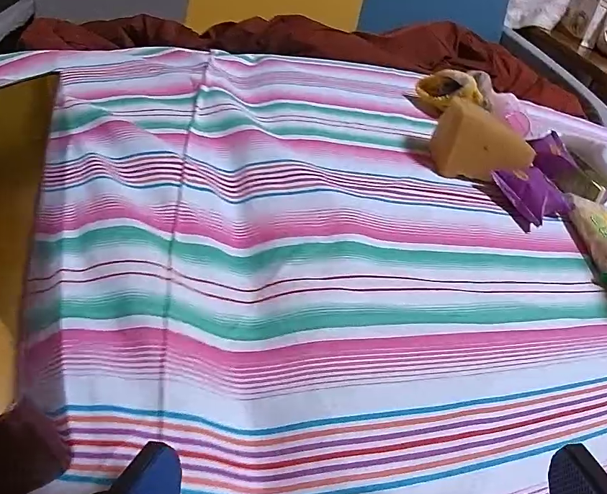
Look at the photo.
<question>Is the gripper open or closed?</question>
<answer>The gripper is open, with its two fingertips far apart.</answer>
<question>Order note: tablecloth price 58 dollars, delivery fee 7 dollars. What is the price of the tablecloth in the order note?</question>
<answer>58 dollars</answer>
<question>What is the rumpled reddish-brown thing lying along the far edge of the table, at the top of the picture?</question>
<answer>It is a bunched-up piece of fabric.</answer>
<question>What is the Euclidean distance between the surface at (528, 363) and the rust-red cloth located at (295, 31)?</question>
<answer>43.8 centimetres</answer>
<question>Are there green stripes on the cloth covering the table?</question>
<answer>Yes, there are.</answer>
